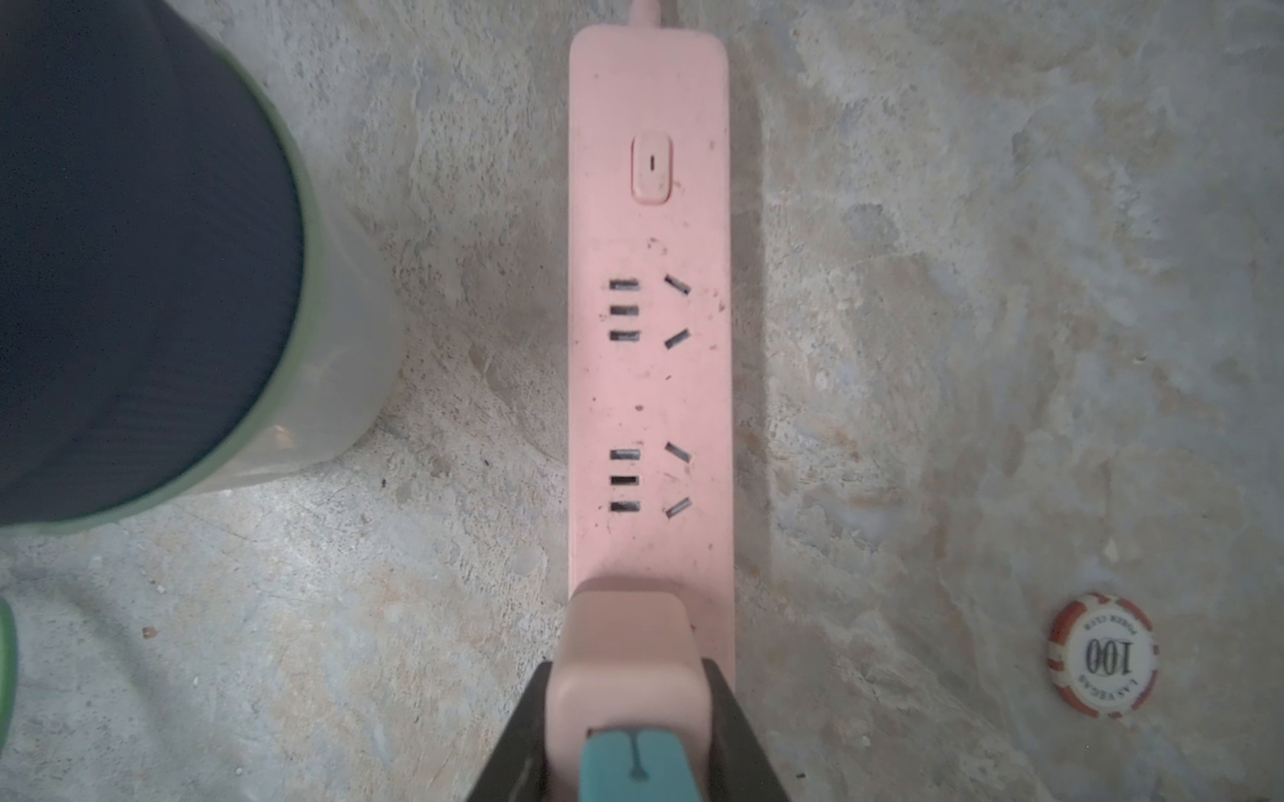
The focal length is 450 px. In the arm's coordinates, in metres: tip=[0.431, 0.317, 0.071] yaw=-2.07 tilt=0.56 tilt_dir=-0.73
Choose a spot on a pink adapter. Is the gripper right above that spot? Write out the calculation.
Pink adapter: pixel (625, 645)
Going straight down, the gripper lands at: (624, 682)
Gap right in the image ≈ -0.002 m
Gap up in the image ≈ 0.014 m
Image right, in the arm's axes = (cos(yaw), sin(yaw)) = (cos(-2.07), sin(-2.07)) = (-0.479, -0.878)
Image up, in the arm's axes = (-sin(yaw), cos(yaw)) = (0.878, -0.479)
Move = gap right · image right + gap up · image up = -0.002 · (-0.479, -0.878) + 0.014 · (0.878, -0.479) = (0.013, -0.005) m
Target = tip + move = (0.431, 0.317) + (0.013, -0.005) = (0.444, 0.312) m
Distance to move = √(0.013² + (-0.005)²) = 0.014 m
Lined up (within 0.02 m)? 0.014 < 0.02, so yes
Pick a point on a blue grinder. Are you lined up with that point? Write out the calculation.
Blue grinder: pixel (140, 265)
Going straight down, the gripper lands at: (624, 682)
Gap right in the image ≈ -0.065 m
Gap up in the image ≈ 0.066 m
Image right, in the arm's axes = (cos(yaw), sin(yaw)) = (cos(-2.07), sin(-2.07)) = (-0.479, -0.878)
Image up, in the arm's axes = (-sin(yaw), cos(yaw)) = (0.878, -0.479)
Move = gap right · image right + gap up · image up = -0.065 · (-0.479, -0.878) + 0.066 · (0.878, -0.479) = (0.089, 0.025) m
Target = tip + move = (0.431, 0.317) + (0.089, 0.025) = (0.520, 0.342) m
Distance to move = √(0.089² + 0.025²) = 0.092 m
Lined up (within 0.02 m)? 0.092 ≥ 0.02, so no
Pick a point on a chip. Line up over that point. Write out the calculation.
Chip: pixel (1101, 655)
Going straight down, the gripper lands at: (624, 682)
Gap right in the image ≈ 0.179 m
Gap up in the image ≈ -0.020 m (as if seen from straight overhead; perspective puts the point's pixel above the landing spot)
Image right, in the arm's axes = (cos(yaw), sin(yaw)) = (cos(-2.07), sin(-2.07)) = (-0.479, -0.878)
Image up, in the arm's axes = (-sin(yaw), cos(yaw)) = (0.878, -0.479)
Move = gap right · image right + gap up · image up = 0.179 · (-0.479, -0.878) + (-0.020) · (0.878, -0.479) = (-0.103, -0.148) m
Target = tip + move = (0.431, 0.317) + (-0.103, -0.148) = (0.328, 0.169) m
Distance to move = √((-0.103)² + (-0.148)²) = 0.180 m
Lined up to begin with (within 0.02 m)? 0.180 ≥ 0.02, so no
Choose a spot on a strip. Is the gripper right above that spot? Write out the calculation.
Strip: pixel (649, 387)
Going straight down, the gripper lands at: (624, 682)
Gap right in the image ≈ 0.009 m
Gap up in the image ≈ 0.062 m
Image right, in the arm's axes = (cos(yaw), sin(yaw)) = (cos(-2.07), sin(-2.07)) = (-0.479, -0.878)
Image up, in the arm's axes = (-sin(yaw), cos(yaw)) = (0.878, -0.479)
Move = gap right · image right + gap up · image up = 0.009 · (-0.479, -0.878) + 0.062 · (0.878, -0.479) = (0.050, -0.038) m
Target = tip + move = (0.431, 0.317) + (0.050, -0.038) = (0.481, 0.279) m
Distance to move = √(0.050² + (-0.038)²) = 0.063 m
Lined up (within 0.02 m)? 0.063 ≥ 0.02, so no
